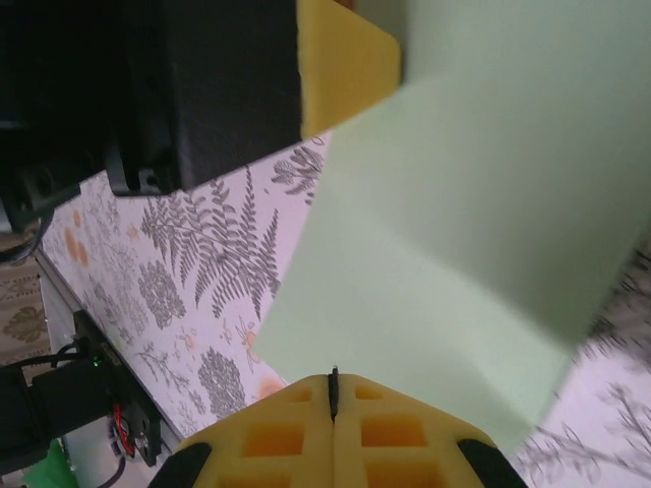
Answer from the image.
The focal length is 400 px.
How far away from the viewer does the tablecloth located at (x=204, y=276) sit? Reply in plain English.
About 23.6 centimetres.
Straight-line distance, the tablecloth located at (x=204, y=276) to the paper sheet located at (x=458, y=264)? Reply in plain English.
They're about 16.2 centimetres apart.
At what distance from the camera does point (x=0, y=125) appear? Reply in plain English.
7.0 centimetres from the camera.
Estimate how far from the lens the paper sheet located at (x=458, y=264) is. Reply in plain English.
Depth: 12.1 centimetres.
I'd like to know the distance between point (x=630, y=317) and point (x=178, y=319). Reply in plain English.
Best guess: 25.6 centimetres.
